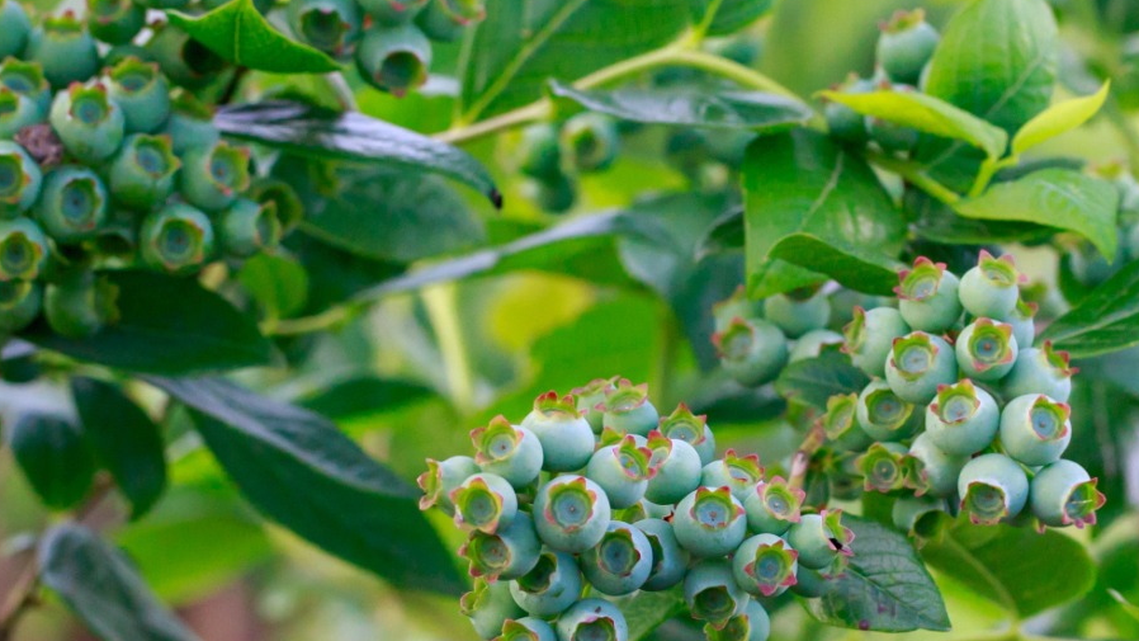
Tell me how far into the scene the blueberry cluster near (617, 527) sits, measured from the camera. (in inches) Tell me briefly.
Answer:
I'd say 16.4 inches.
